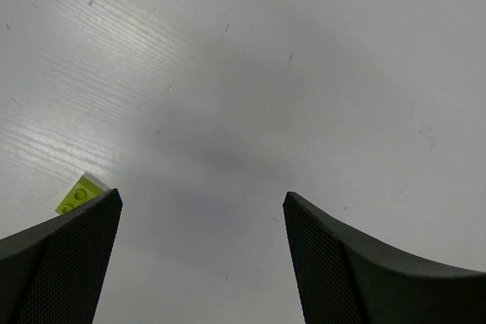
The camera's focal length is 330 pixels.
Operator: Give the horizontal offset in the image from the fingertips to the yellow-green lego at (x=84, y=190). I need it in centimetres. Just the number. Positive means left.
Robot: 10.2
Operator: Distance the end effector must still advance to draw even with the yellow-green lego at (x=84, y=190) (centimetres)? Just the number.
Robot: 6.9
